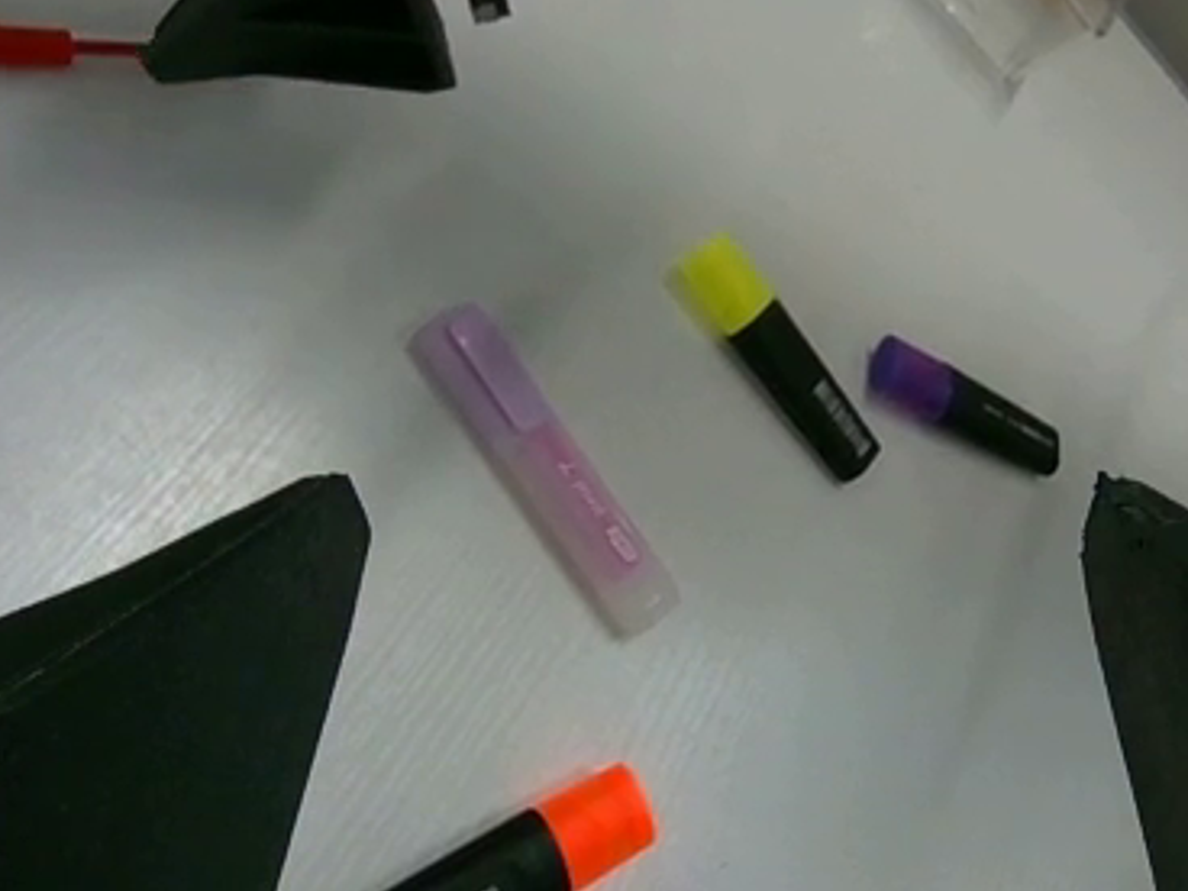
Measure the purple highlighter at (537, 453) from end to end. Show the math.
Actual size ≈ 11.8 cm
Edges: (437, 314), (657, 618)
Size in pixels = √((657 − 437)² + (618 − 314)²) = 375 px
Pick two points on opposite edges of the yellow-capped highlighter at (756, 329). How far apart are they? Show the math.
Actual size ≈ 10.3 cm
Edges: (695, 252), (866, 466)
Size in pixels = √((866 − 695)² + (466 − 252)²) = 274 px
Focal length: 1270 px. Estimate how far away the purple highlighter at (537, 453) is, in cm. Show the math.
Depth = focal length × actual size ÷ size in pixels = 1270 × 11.8 ÷ 375 = 40.0 cm
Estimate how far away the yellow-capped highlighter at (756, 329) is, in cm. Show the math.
Depth = focal length × actual size ÷ size in pixels = 1270 × 10.3 ÷ 274 = 47.7 cm
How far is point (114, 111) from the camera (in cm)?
35.7
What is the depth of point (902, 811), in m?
0.45
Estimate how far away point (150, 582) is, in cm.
10.7
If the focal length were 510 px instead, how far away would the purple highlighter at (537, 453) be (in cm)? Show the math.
Depth = focal length × actual size ÷ size in pixels = 510 × 11.8 ÷ 375 = 16.0 cm
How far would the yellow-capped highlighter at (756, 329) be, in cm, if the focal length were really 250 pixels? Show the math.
Depth = focal length × actual size ÷ size in pixels = 250 × 10.3 ÷ 274 = 9.4 cm
